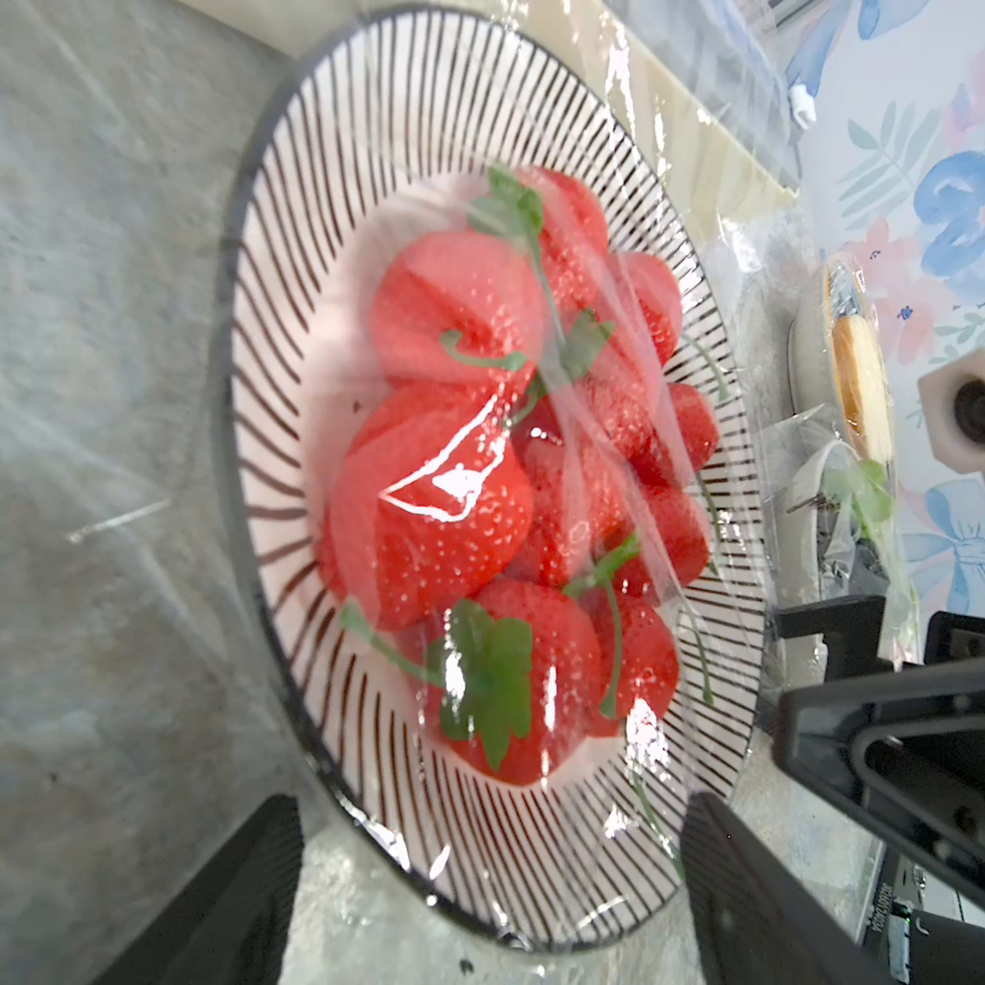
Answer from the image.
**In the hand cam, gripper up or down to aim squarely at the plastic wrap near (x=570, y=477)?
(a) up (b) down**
(a)

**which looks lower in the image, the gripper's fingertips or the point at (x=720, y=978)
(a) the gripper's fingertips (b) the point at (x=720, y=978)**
(b)

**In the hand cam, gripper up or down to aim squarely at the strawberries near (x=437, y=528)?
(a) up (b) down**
(a)

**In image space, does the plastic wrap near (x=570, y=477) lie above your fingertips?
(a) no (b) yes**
(b)

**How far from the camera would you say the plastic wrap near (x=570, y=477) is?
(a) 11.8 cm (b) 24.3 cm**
(a)

